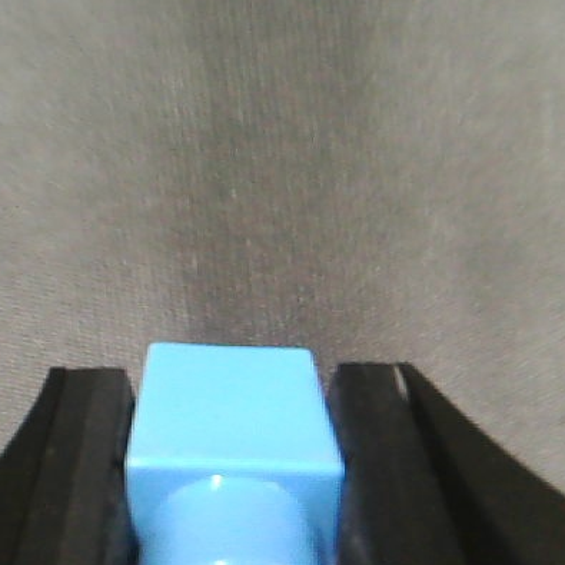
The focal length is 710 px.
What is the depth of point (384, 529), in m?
0.075
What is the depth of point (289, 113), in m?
0.219
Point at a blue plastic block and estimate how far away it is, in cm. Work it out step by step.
Location: (233, 465)
Endpoints: (126, 469), (342, 469)
Size in the image = 342 - 126 = 216 px
Actual size ≈ 2.7 cm
Distance from the camera = focal length × actual size / size in the image = 710 × 2.7 / 216 = 8.9 cm
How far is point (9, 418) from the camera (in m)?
0.229
